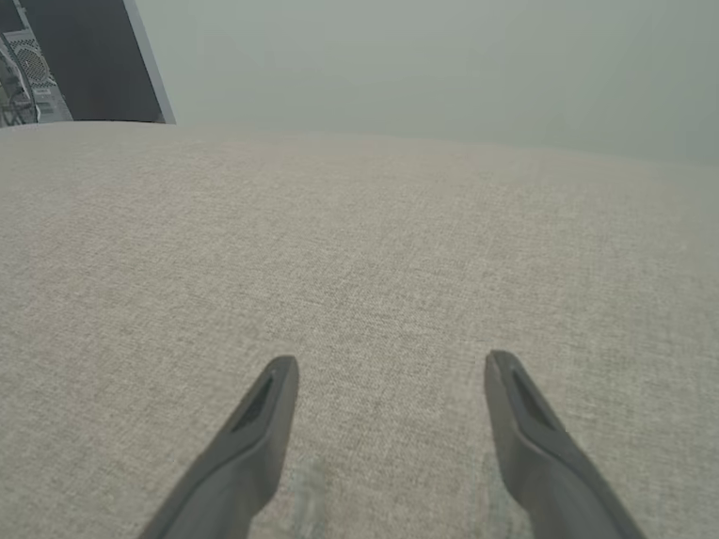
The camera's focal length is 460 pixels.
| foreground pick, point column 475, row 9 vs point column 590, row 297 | point column 590, row 297 |
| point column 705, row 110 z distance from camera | 19.2 in |
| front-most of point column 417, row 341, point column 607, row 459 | point column 607, row 459 |
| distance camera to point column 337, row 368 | 6.0 in |
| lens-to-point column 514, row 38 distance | 20.8 in |
